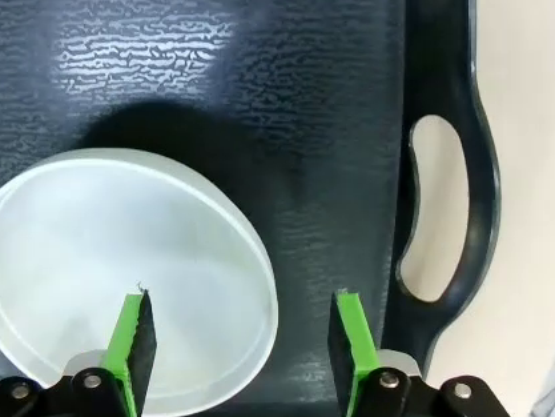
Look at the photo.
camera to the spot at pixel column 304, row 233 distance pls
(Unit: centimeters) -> 20.9
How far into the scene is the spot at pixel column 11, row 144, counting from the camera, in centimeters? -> 18.3
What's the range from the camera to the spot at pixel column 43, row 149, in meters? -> 0.185
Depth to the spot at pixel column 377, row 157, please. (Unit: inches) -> 7.7
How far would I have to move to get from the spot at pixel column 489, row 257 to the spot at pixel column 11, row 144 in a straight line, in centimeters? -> 20.2
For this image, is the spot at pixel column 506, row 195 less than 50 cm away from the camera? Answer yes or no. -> yes
